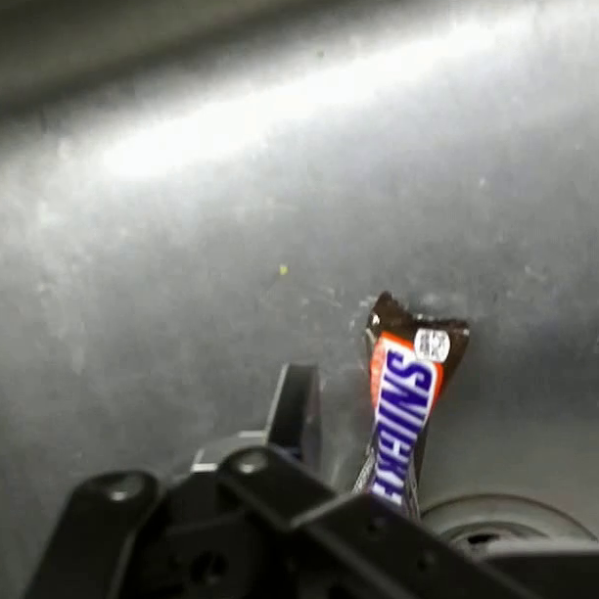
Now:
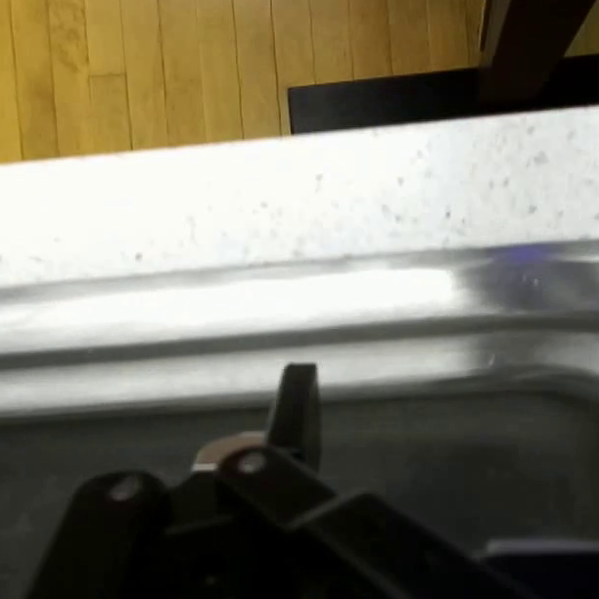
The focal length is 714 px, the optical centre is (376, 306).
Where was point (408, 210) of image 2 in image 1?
out of view
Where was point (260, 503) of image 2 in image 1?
on the gripper
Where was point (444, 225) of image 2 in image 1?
out of view
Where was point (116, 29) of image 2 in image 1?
out of view
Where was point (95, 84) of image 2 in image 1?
out of view
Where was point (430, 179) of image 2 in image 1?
out of view
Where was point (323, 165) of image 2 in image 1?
out of view
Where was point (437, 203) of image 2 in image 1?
out of view
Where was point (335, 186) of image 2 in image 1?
out of view
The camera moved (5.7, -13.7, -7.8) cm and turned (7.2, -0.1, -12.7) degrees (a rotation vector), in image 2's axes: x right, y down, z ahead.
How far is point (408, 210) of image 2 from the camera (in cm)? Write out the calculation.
Same point in image 1: out of view, so can't triangulate
Depth by eye ≈ 21.8 cm
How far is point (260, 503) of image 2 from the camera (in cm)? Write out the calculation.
Same point in image 1: it moves with the camera, so can't triangulate
Depth by eye ≈ 10.1 cm
